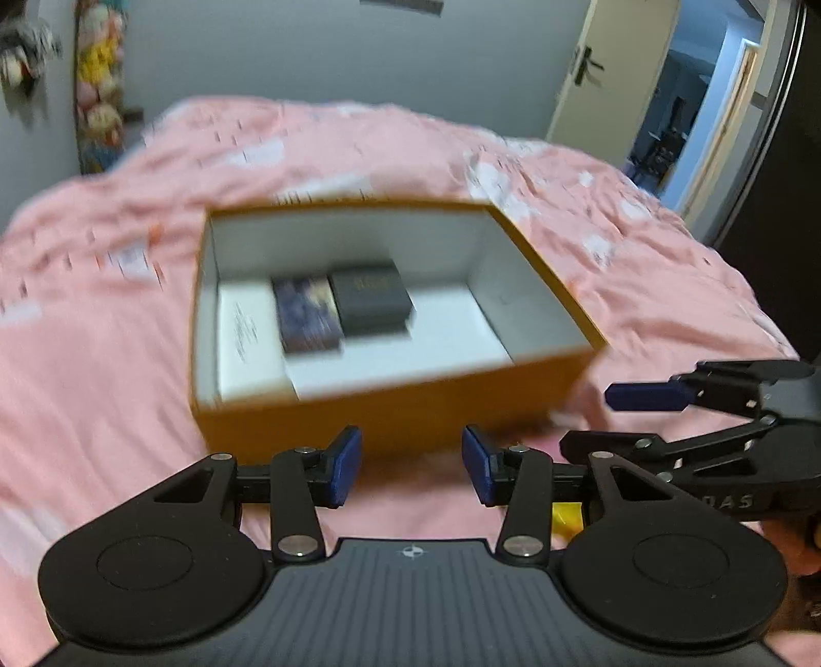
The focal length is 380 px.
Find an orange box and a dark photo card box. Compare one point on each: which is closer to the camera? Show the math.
Orange box: pixel (497, 344), depth ≈ 41.5 cm
Dark photo card box: pixel (372, 297), depth ≈ 37.3 cm
Depths: 37.3 < 41.5
Closer to the camera: dark photo card box
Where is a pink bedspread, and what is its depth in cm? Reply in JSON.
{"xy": [95, 420], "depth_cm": 17.8}
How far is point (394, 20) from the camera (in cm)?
138.2
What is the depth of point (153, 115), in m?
1.37
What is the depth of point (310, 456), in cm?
9.9
